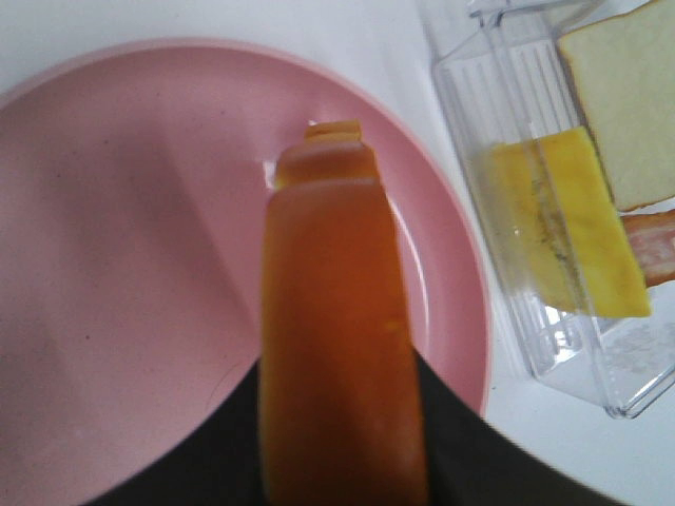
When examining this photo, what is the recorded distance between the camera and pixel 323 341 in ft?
0.204

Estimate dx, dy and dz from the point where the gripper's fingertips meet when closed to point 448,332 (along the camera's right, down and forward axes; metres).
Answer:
(0.049, 0.013, 0.106)

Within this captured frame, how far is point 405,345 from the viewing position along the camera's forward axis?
0.064 meters

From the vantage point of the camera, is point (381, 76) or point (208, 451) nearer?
point (208, 451)

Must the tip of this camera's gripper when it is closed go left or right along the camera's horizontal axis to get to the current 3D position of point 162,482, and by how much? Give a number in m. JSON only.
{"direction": "left", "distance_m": 0.021}

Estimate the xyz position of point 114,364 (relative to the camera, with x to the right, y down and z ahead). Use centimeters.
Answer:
(-7.4, 4.5, 17.5)

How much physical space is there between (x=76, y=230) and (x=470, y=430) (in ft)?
0.478

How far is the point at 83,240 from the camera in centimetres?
17.4

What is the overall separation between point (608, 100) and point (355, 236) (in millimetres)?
275

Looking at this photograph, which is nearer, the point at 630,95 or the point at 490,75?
the point at 490,75

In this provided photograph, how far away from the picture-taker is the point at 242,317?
19.7cm

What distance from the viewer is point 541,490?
6.1 cm

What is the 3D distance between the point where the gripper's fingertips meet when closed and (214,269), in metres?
0.087

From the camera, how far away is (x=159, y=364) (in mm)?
182

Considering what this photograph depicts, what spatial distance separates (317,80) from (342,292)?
0.147m

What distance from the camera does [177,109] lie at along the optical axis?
0.188 meters

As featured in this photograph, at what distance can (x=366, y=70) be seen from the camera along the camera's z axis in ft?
0.786

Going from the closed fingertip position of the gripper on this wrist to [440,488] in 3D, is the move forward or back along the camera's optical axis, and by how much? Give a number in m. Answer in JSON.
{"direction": "back", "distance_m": 0.059}

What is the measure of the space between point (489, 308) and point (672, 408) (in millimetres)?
199

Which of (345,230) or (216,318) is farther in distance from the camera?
(216,318)

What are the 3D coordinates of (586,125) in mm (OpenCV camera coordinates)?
(147, -61, 307)

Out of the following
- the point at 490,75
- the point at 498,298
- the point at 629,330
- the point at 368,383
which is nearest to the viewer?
the point at 368,383

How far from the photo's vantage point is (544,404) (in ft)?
0.906

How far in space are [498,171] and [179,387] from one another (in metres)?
0.168

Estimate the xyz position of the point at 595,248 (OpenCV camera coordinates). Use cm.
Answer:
(10.5, 0.7, 21.1)

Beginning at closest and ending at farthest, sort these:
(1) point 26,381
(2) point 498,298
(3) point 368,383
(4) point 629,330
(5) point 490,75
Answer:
(3) point 368,383
(1) point 26,381
(5) point 490,75
(2) point 498,298
(4) point 629,330

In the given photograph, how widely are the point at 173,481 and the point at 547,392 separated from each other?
0.258 m
